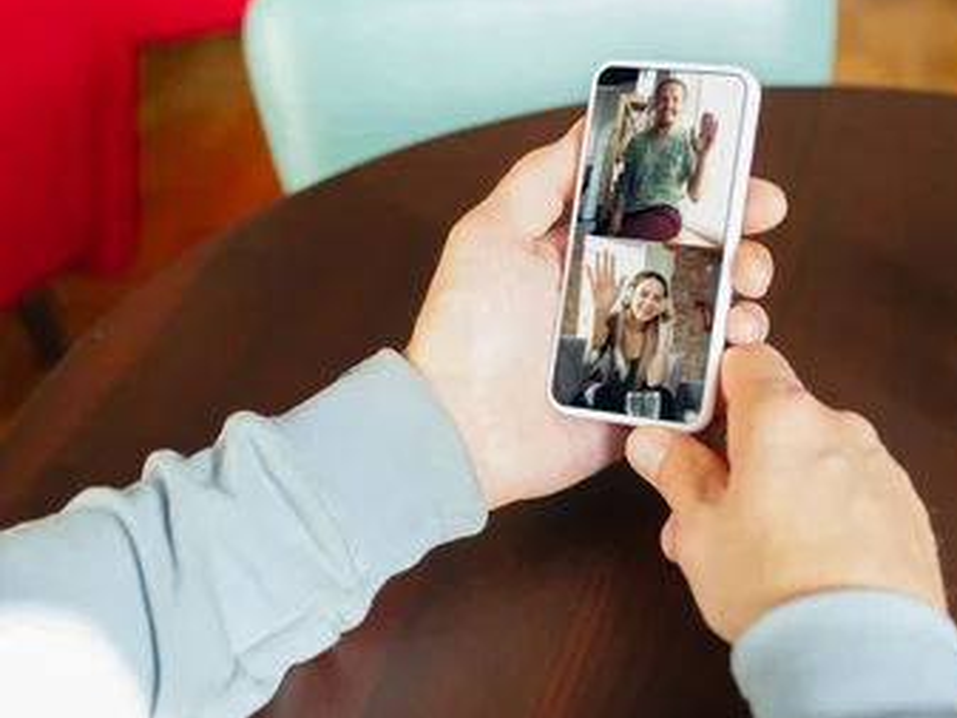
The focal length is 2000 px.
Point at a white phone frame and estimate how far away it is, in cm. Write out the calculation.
Location: (725, 248)
Edge pixels: (631, 427), (711, 63)
Apparent size = √((711 − 631)² + (427 − 63)²) = 373 px
Actual size ≈ 14.9 cm
Depth = focal length × actual size ÷ apparent size = 2000 × 14.9 ÷ 373 = 79.9 cm
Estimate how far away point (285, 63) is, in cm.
104.8
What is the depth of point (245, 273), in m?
0.92
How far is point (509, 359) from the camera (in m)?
0.81
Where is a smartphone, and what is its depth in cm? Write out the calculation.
Location: (654, 242)
Edge pixels: (626, 427), (682, 63)
Apparent size = √((682 − 626)² + (427 − 63)²) = 368 px
Actual size ≈ 14.7 cm
Depth = focal length × actual size ÷ apparent size = 2000 × 14.7 ÷ 368 = 79.9 cm
